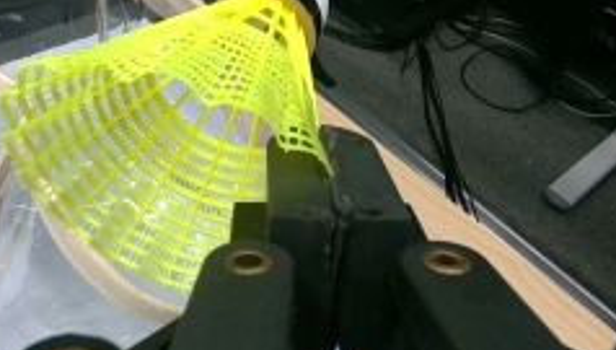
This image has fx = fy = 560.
depth reading for the spot at pixel <441, 102> - 159 cm
closer to viewer the spot at pixel <544, 203> vs the spot at pixel <547, 35> - the spot at pixel <544, 203>
real distance the spot at pixel <544, 203> to the spot at pixel <614, 149> - 30 cm
